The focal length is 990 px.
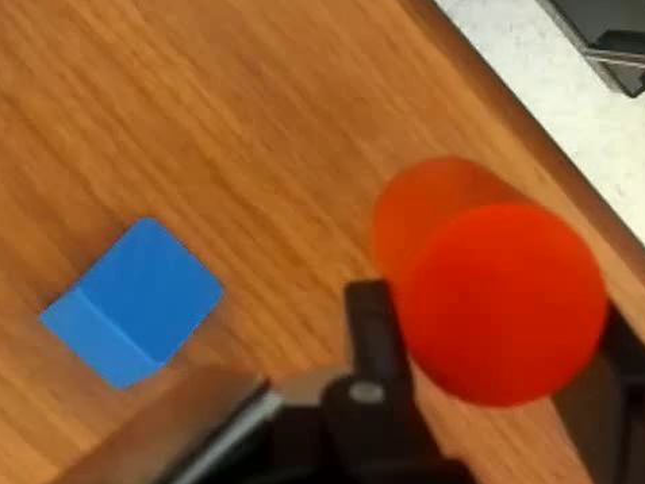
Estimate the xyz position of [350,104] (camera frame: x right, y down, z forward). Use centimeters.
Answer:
(0.7, -3.4, 24.7)

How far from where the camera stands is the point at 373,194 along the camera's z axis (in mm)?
252

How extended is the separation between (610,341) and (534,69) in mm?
892

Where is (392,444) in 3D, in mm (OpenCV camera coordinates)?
(8, 23, 114)

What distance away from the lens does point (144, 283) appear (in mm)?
242

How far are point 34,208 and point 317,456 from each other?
149mm

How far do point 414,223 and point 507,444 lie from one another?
123 mm

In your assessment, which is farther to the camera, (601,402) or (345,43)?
(345,43)

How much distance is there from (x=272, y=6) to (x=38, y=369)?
0.365 ft

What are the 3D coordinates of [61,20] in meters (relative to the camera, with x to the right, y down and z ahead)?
(-0.064, -0.054, 0.241)

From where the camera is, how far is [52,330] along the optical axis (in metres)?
0.254

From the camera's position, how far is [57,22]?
0.793 ft

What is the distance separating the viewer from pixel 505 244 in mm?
149

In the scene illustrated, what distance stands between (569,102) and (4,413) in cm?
84.4

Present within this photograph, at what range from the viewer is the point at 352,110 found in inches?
9.75

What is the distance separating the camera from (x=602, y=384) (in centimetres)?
14.8

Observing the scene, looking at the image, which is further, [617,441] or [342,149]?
[342,149]

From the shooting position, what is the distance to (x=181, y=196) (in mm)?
251

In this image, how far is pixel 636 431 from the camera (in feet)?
0.451

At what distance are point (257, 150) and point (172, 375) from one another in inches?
2.51
